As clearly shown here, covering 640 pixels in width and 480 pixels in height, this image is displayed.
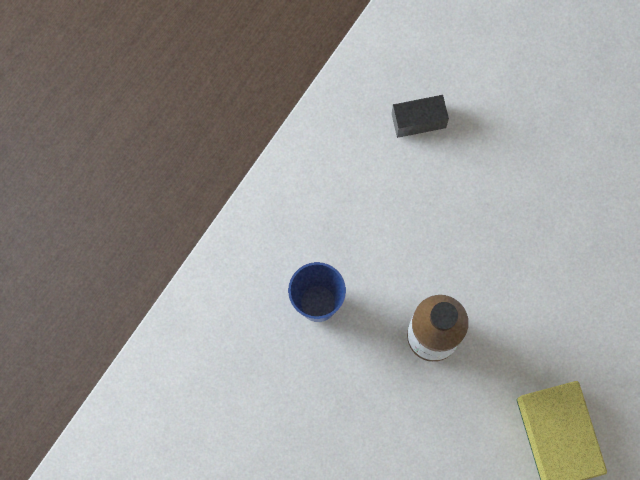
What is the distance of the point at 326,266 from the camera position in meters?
1.324

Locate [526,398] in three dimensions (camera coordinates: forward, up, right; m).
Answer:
(1.337, -0.186, 0.243)

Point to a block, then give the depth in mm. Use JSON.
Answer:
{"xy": [420, 116], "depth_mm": 1416}

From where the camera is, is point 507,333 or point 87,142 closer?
point 507,333

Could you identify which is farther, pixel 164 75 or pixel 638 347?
pixel 164 75

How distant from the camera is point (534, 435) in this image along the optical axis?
132.7 cm

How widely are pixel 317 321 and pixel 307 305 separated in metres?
0.029

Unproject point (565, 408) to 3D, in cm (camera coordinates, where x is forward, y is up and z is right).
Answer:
(133.4, -19.7, 28.8)

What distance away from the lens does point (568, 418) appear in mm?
1331

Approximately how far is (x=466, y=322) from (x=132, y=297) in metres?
0.933

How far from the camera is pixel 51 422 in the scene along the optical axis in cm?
201.6

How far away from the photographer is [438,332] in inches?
49.60

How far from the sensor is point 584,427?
132.8 cm

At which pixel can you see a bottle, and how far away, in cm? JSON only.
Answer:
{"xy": [437, 328], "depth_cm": 124.8}

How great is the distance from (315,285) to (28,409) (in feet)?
2.773

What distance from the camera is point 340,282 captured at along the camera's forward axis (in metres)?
1.328

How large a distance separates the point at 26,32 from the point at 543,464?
136.8 centimetres

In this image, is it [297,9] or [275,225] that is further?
[297,9]

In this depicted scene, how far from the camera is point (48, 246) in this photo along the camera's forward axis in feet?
6.859
